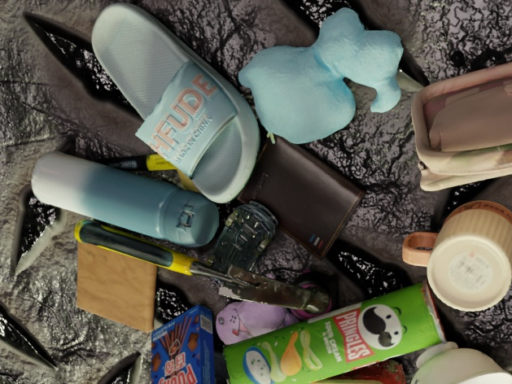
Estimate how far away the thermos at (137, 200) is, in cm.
84.3
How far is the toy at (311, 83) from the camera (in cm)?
74.3
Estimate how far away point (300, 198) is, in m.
0.803
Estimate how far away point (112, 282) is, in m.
0.925
